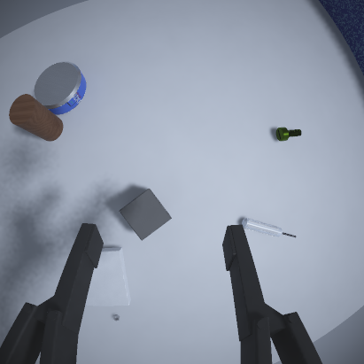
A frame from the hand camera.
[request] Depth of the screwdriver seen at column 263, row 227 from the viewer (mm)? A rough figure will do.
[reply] 297
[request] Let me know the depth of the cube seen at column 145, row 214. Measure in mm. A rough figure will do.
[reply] 250
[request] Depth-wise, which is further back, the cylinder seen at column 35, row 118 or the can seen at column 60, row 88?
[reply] can
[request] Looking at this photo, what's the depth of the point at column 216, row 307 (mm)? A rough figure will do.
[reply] 298
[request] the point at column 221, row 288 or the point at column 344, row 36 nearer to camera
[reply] point at column 221, row 288
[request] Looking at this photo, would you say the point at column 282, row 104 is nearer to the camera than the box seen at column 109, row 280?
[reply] no
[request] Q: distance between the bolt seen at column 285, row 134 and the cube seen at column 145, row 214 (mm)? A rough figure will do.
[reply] 242
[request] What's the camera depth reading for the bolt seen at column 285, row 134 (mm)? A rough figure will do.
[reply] 303
